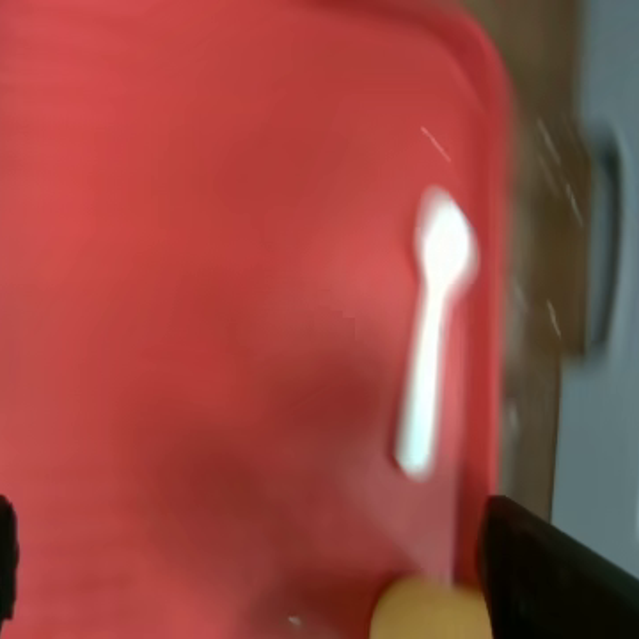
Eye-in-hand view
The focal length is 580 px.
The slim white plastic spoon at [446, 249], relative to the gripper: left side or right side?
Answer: Right.
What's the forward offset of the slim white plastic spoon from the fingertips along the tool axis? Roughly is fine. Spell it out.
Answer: Twenty-four centimetres.
